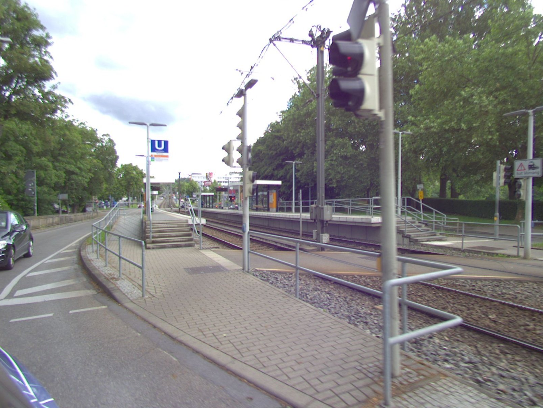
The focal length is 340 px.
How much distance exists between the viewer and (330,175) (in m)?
39.1

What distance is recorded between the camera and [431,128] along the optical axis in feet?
62.1

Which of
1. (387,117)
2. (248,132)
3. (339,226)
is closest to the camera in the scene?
(387,117)

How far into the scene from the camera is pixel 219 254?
1035 centimetres

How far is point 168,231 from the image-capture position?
13.4 meters

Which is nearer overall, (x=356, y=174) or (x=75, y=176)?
(x=356, y=174)

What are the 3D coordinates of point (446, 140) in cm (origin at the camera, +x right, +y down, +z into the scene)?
(1096, -386, 2064)

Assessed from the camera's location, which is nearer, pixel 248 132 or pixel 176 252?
pixel 248 132

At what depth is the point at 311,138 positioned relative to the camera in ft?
134

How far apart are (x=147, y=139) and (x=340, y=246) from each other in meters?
8.98

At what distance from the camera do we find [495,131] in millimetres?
17716

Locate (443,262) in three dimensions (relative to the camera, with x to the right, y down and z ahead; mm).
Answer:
(4285, 1411, 8220)

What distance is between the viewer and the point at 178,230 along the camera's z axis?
44.5 ft

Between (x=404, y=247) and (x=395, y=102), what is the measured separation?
9985 millimetres

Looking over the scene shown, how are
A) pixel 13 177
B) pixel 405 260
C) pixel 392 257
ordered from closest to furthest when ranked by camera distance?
pixel 405 260, pixel 392 257, pixel 13 177

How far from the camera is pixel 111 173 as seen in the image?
5801 centimetres

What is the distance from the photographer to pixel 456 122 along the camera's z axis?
19.0 metres

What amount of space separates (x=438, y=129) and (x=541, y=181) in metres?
19.5

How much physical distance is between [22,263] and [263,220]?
20393 millimetres

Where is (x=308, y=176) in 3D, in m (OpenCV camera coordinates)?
(5.04, -3.54, 45.01)

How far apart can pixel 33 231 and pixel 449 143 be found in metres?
20.0

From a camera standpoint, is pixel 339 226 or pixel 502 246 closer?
pixel 502 246

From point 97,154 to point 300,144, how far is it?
32.7 m
